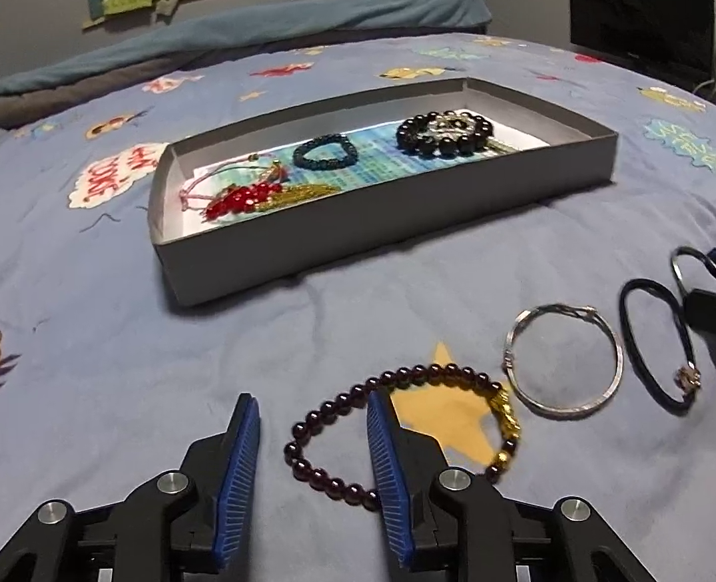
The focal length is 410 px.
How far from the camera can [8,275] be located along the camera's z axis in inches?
8.70

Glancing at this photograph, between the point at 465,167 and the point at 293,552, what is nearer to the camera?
the point at 293,552

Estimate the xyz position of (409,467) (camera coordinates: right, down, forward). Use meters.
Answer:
(0.012, 0.038, 0.082)

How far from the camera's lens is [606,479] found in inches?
4.23

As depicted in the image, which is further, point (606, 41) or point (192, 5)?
point (192, 5)

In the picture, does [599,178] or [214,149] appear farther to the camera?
[214,149]

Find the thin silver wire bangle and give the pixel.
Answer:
(562, 359)

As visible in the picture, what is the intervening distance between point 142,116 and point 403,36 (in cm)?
87.8

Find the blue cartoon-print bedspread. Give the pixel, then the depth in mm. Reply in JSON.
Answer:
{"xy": [62, 343], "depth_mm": 164}

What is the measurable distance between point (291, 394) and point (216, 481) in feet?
0.196

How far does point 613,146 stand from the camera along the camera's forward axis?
0.229m

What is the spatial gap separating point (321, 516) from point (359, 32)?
1266 millimetres

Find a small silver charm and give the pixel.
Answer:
[688,379]

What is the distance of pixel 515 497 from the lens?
0.108 metres

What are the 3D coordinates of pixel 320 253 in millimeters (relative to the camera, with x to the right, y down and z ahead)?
(-17, -18, 191)

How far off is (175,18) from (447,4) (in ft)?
4.974

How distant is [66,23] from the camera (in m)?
1.419

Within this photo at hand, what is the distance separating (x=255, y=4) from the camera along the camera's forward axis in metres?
1.828

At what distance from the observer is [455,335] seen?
0.501ft

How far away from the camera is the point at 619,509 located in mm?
99
